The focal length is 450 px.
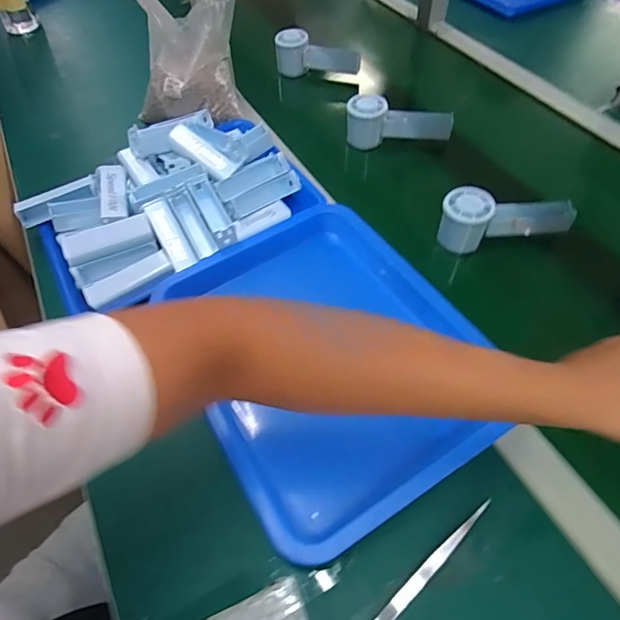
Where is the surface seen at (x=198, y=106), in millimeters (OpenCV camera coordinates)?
(-165, -300, 661)

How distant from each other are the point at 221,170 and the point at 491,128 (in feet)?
1.818

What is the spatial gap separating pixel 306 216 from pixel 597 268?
0.617 m

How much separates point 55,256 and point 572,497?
2.059 ft

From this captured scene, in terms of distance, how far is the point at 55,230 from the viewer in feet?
1.854

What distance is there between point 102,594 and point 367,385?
40.8 cm

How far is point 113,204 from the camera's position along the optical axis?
535 millimetres

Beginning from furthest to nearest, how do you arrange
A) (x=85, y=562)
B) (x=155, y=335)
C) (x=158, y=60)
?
1. (x=158, y=60)
2. (x=85, y=562)
3. (x=155, y=335)

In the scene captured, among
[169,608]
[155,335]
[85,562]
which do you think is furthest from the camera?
[85,562]

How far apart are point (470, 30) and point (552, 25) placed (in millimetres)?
156

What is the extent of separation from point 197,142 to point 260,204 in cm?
12.2

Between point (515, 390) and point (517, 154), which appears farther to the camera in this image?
point (517, 154)

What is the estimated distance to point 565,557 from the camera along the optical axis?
366 mm

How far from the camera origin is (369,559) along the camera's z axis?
365mm

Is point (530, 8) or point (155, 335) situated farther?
point (530, 8)

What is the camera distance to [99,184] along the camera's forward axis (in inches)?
22.49

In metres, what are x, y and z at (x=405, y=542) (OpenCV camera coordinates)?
(0.077, 0.189, 0.370)

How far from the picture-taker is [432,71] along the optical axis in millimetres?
890

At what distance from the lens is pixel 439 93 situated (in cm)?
88.1

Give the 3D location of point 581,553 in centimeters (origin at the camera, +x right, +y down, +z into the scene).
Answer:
(21.2, 19.1, 36.3)

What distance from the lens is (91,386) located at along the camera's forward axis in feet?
0.699

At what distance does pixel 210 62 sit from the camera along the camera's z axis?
2.230 feet

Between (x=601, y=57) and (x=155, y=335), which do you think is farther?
(x=601, y=57)
